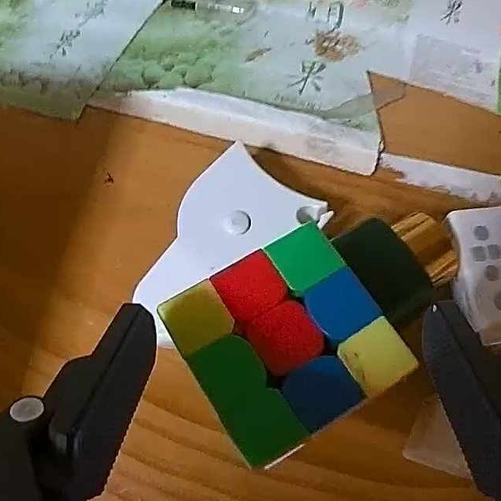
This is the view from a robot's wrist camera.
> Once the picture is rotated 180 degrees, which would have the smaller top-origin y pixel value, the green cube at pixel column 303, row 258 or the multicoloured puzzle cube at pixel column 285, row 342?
the multicoloured puzzle cube
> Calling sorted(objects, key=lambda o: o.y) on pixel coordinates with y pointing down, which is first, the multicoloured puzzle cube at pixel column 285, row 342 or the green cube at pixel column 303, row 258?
the green cube
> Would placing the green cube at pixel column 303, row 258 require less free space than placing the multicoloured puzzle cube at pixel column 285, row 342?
yes
